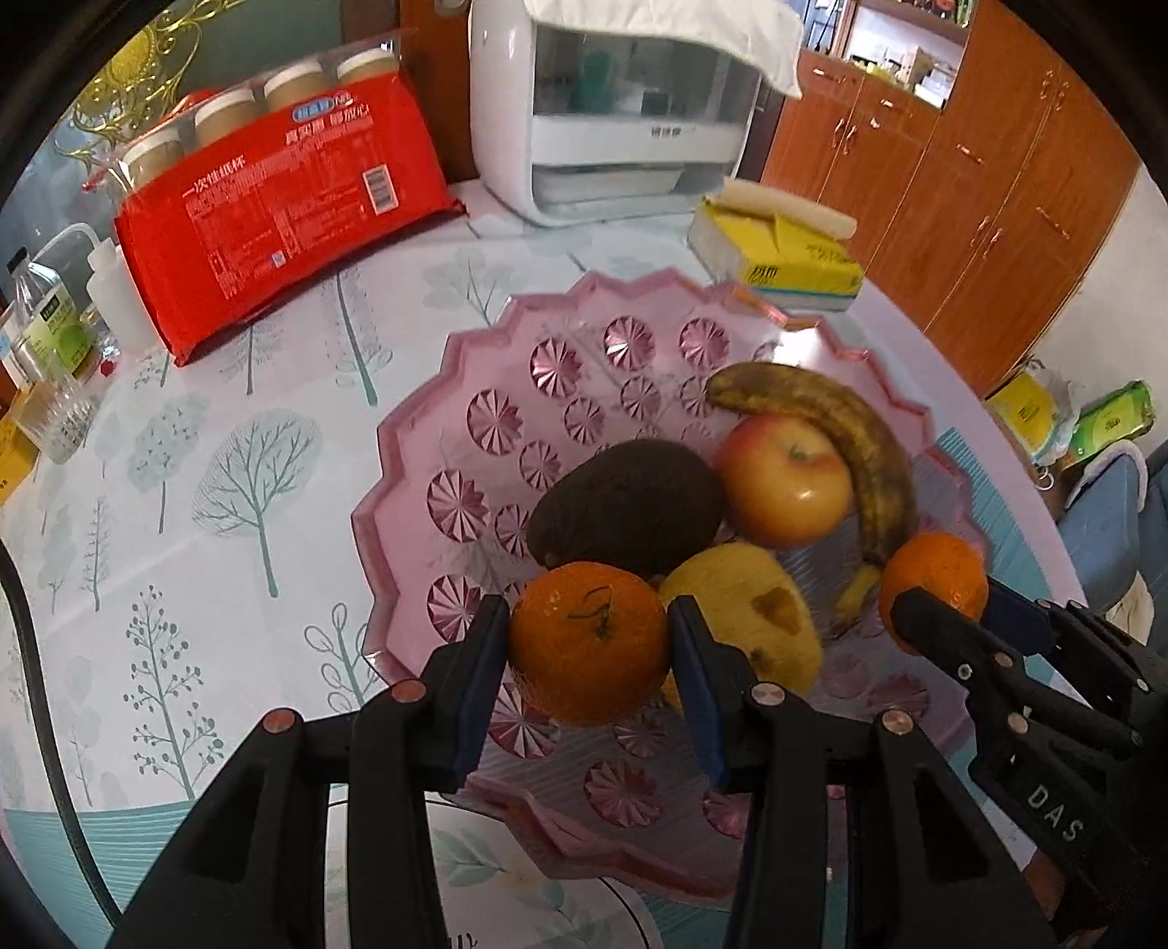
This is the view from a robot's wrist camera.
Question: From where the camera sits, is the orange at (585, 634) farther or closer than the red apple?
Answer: Closer

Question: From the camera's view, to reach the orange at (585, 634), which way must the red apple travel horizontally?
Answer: Left

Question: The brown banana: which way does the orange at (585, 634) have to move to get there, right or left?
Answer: Right

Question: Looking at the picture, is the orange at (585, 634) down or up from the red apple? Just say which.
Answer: Down

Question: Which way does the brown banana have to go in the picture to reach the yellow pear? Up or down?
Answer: Down

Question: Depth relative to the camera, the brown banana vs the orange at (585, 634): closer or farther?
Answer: Farther

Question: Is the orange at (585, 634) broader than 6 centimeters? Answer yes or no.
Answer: No

